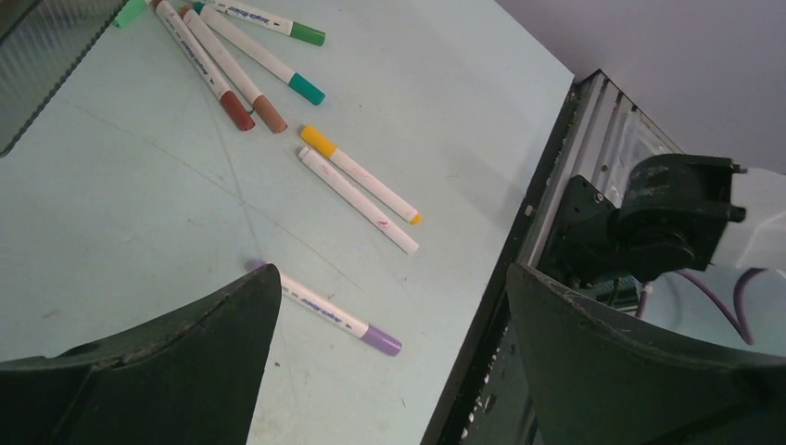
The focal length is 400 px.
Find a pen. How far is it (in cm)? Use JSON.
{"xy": [296, 291], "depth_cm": 27.7}
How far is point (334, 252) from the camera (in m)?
0.309
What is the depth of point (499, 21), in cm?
50.6
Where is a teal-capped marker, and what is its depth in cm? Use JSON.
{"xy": [235, 37], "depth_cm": 32.3}
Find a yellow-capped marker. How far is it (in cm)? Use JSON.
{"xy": [312, 136], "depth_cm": 32.3}
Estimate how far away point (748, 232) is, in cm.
27.7
